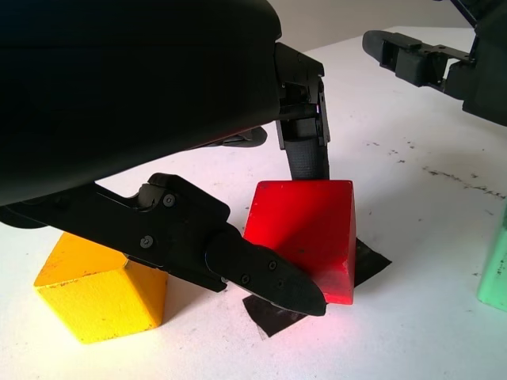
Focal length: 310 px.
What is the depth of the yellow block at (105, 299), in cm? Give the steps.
Actual span ~ 6.7 cm
Edges: (40, 270), (159, 324)
Span in the image = sqrt((159 - 40)**2 + (324 - 270)**2) = 131 px
Distance = focal length * actual span / span in the image = 310 * 6.7 / 131 = 15.9 cm
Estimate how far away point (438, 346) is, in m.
0.14
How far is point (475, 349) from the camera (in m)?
0.14
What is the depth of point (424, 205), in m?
0.22
